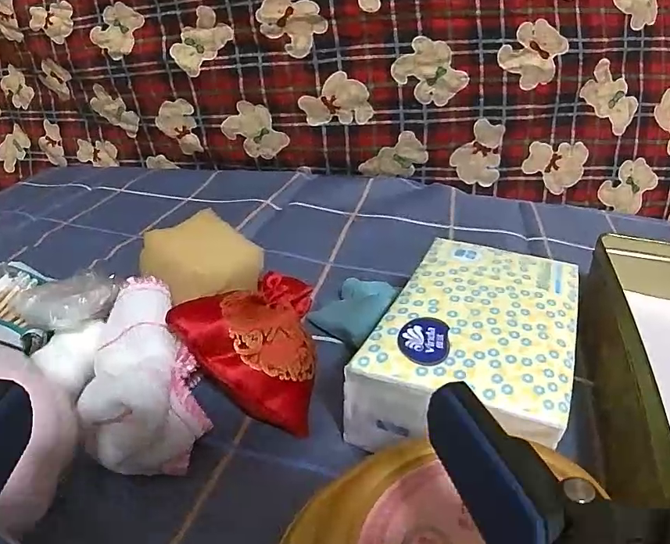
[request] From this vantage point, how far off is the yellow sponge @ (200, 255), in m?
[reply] 0.281m
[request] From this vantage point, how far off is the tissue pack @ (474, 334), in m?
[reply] 0.198m
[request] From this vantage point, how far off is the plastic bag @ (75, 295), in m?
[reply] 0.228m
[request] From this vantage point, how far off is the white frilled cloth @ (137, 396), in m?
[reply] 0.167m
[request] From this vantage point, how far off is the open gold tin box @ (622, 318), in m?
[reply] 0.222m
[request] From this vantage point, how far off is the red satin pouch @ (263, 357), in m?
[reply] 0.217m
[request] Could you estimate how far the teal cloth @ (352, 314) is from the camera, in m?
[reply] 0.273m
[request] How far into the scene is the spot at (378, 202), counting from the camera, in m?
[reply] 0.462m
